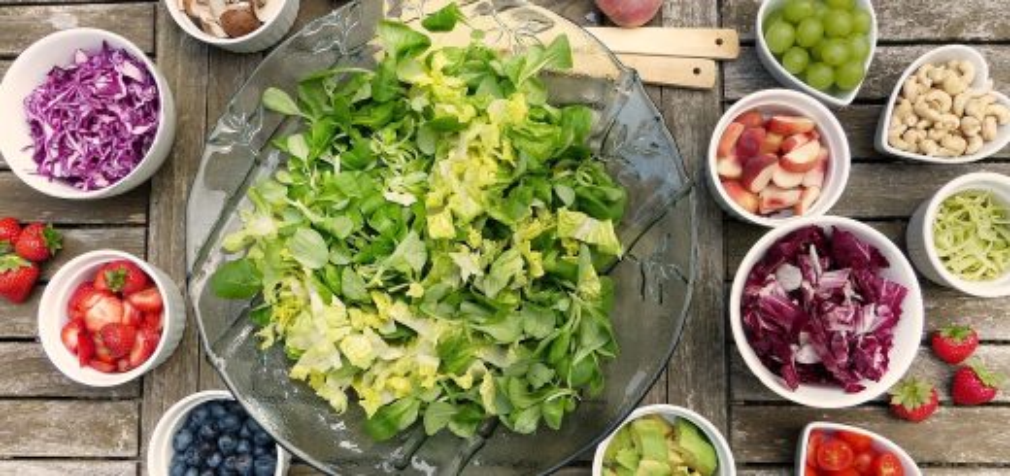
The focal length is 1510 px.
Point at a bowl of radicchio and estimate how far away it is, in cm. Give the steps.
Position in the image: (826, 311)
Edge pixels: (746, 255), (906, 370)
Size in the image = sqrt((906 - 746)^2 + (370 - 255)^2) = 197 px
True size: about 12.3 cm
Depth = focal length * true size / size in the image = 1510 * 12.3 / 197 = 94.3 cm
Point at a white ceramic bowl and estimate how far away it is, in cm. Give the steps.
Position in the image: (900, 331)
Edge pixels: (731, 317), (923, 317)
Size in the image = 923 - 731 = 192 px
True size: about 12.1 cm
Depth = focal length * true size / size in the image = 1510 * 12.1 / 192 = 95.2 cm
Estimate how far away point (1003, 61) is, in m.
1.01
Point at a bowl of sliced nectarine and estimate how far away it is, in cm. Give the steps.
Position in the image: (777, 158)
Edge pixels: (706, 173), (847, 142)
Size in the image = sqrt((847 - 706)^2 + (173 - 142)^2) = 144 px
True size: about 9.4 cm
Depth = focal length * true size / size in the image = 1510 * 9.4 / 144 = 98.6 cm
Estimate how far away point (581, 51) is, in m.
0.91
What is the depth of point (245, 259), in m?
0.88
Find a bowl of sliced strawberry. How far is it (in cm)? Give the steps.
Position in the image: (109, 317)
Edge pixels: (39, 331), (183, 304)
Size in the image = sqrt((183 - 39)^2 + (331 - 304)^2) = 147 px
True size: about 9.7 cm
Depth = focal length * true size / size in the image = 1510 * 9.7 / 147 = 99.6 cm
